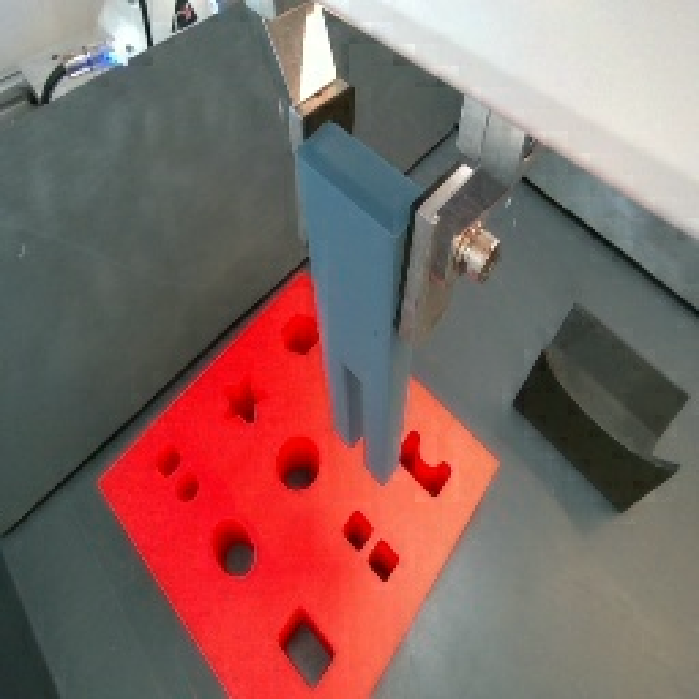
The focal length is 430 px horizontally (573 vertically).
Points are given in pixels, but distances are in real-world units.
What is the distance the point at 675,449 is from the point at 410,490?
0.920ft

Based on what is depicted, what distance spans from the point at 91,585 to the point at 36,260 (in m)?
0.206

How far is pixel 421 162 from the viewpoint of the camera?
586 millimetres

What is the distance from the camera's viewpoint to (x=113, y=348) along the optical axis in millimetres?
390

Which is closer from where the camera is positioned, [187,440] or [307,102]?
[307,102]

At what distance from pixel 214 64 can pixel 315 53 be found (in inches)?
13.92

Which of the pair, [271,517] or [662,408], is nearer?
[271,517]

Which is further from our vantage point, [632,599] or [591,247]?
[591,247]

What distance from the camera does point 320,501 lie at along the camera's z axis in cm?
33.0

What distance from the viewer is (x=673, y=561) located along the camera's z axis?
0.366 meters

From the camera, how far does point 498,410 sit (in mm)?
423

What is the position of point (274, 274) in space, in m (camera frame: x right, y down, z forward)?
(-0.074, -0.065, 0.476)

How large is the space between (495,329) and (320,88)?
381 millimetres

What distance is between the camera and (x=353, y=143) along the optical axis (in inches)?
4.92

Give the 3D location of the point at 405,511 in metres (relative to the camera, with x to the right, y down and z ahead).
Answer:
(0.049, 0.092, 0.328)

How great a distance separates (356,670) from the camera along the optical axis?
11.11 inches

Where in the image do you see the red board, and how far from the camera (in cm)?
(260,536), 31.7 cm

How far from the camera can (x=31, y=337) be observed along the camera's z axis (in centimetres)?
35.4
